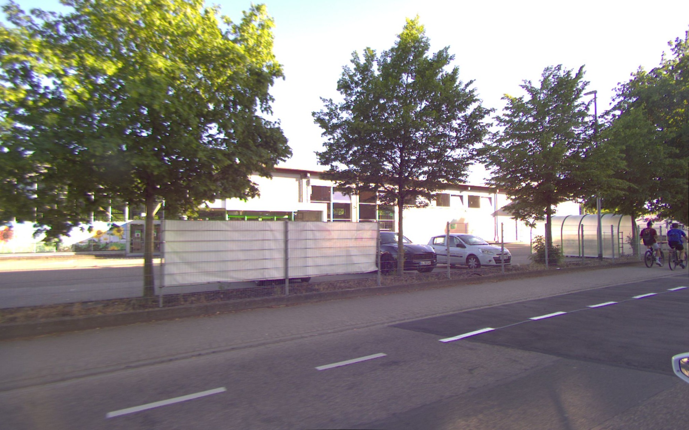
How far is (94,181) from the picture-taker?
6973 millimetres

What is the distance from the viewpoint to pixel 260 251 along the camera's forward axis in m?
7.64

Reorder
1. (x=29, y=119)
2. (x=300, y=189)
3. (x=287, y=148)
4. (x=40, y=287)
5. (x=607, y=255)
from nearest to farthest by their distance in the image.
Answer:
(x=29, y=119)
(x=287, y=148)
(x=40, y=287)
(x=607, y=255)
(x=300, y=189)

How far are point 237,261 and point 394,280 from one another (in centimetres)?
429

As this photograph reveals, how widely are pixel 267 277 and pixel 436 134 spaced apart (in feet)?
20.4

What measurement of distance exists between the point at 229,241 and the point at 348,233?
287 centimetres

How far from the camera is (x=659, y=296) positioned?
7.66 metres

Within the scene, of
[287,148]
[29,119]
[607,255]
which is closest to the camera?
[29,119]

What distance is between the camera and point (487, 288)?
9.19m

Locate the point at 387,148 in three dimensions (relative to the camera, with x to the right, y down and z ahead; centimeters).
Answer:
(137, -224, 1191)

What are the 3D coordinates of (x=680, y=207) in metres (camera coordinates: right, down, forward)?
(20.15, -0.60, 21.35)

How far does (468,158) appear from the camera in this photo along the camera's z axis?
10535mm

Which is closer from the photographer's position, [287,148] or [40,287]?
[287,148]

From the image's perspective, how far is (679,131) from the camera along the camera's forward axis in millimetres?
19651

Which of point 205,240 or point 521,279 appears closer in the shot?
point 205,240

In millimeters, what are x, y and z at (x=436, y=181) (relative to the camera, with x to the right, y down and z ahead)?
(2946, -1165, 11681)

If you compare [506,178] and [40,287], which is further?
[506,178]

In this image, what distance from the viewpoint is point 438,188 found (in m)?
12.0

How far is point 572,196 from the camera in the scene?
14052mm

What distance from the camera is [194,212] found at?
806 centimetres

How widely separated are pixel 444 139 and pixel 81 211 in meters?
9.47

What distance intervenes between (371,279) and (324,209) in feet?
59.7

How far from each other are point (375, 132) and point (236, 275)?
489 cm
